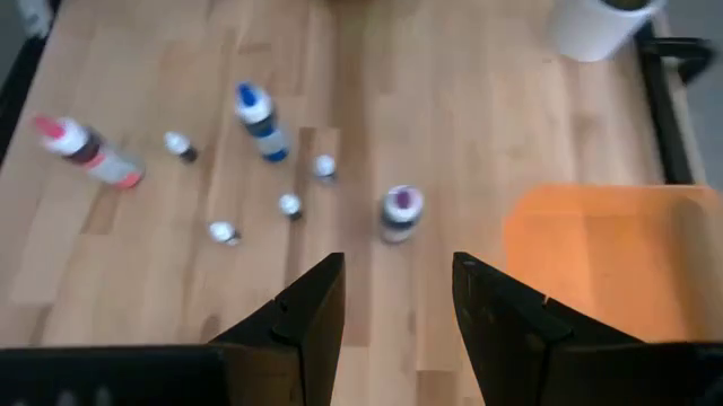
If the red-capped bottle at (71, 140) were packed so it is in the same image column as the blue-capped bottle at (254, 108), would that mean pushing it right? yes
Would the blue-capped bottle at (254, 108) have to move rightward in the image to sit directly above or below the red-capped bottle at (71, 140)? no
